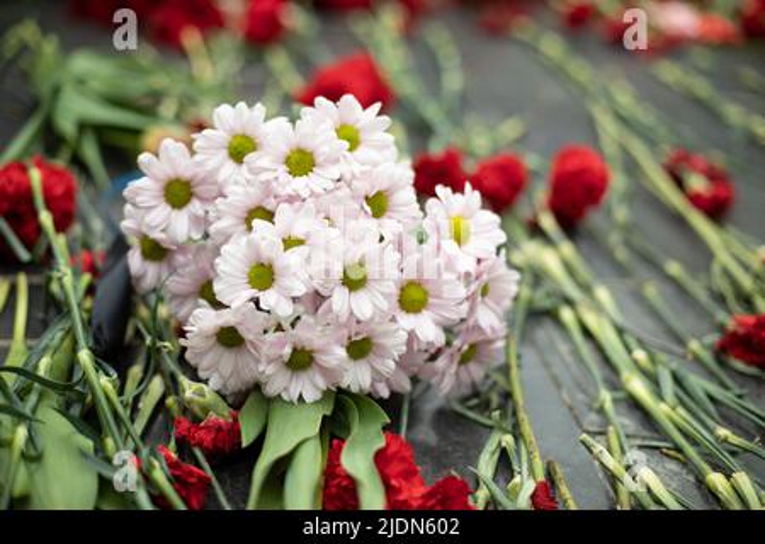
Q1. What's the depth of the cluster of white blooms in this frame? Reply in plain English.
A1. From the viewpoint of this photo, the cluster of white blooms is 721 mm away.

Q2. The white chrysanthemum at (172,192) — how wide is it in reality? Reply in plain English.
A2. The real width of the white chrysanthemum at (172,192) is roughly 60 mm.

Q3. I need the width of the cluster of white blooms. Reply in plain English.
A3. The cluster of white blooms is approximately 226 mm in width.

Q4. Estimate the distance between the camera and the green leaf at (364,449). Reply in plain English.
A4. Along the camera's viewing axis, the green leaf at (364,449) is 720 mm out.

